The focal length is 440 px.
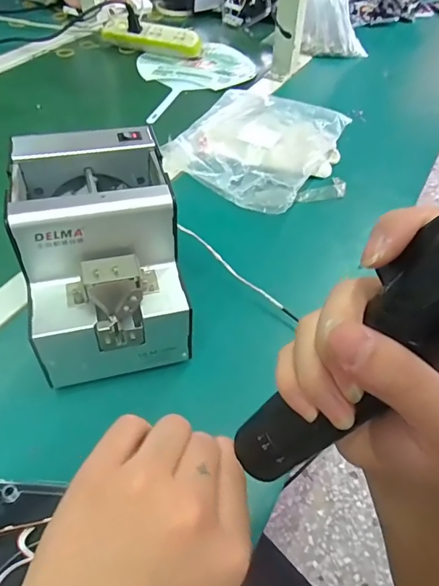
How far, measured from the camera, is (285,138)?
25.59 inches

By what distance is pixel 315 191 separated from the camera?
59.0cm

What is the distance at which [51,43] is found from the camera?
88.3cm

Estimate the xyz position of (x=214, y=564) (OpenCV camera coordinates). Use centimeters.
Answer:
(-0.2, 10.7, 17.5)

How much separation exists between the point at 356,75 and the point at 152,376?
797 millimetres

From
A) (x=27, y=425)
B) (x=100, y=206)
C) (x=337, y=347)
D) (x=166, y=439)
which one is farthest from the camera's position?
(x=27, y=425)

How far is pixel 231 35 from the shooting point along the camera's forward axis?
3.673 ft

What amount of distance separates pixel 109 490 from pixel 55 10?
46.19 inches

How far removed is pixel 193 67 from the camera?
874 mm

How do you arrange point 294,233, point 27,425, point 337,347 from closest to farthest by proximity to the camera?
point 337,347 → point 27,425 → point 294,233

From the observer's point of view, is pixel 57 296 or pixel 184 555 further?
pixel 57 296

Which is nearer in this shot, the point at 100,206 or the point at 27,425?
the point at 100,206

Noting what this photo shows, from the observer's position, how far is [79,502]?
185 mm

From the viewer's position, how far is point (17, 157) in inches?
14.62

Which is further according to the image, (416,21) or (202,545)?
(416,21)

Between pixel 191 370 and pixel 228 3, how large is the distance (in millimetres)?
996

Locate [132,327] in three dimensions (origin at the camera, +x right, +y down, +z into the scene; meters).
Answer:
(-0.069, 0.028, 0.354)

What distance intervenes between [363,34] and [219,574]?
1.144 metres

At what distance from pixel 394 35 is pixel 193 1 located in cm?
49.3

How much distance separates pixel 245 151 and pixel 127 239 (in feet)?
1.085

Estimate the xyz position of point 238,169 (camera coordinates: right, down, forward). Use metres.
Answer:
(0.026, -0.169, 0.604)

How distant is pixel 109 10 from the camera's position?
1018 millimetres

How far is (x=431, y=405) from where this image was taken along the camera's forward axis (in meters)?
0.148
